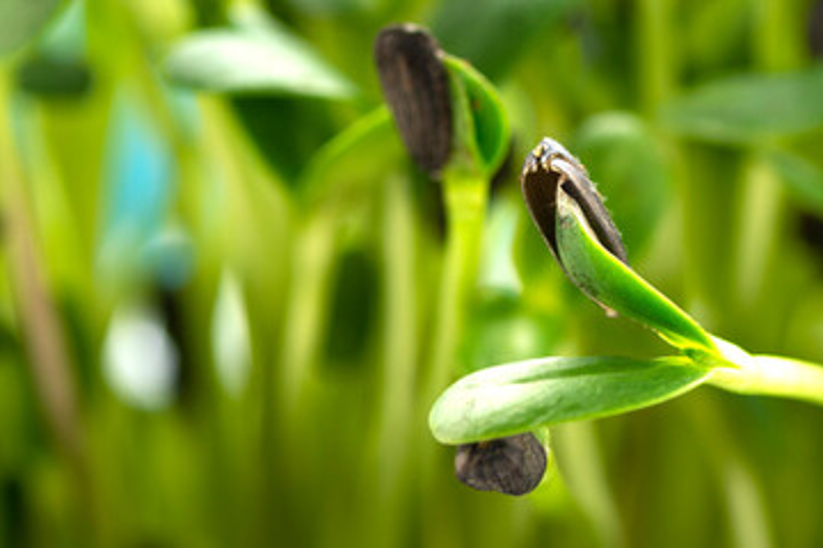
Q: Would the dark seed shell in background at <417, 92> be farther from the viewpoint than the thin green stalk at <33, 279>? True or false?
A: False
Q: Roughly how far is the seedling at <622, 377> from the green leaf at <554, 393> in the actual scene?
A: 0.5 cm
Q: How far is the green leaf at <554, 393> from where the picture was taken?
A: 11.1 cm
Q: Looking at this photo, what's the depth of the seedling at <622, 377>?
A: 11.3 cm
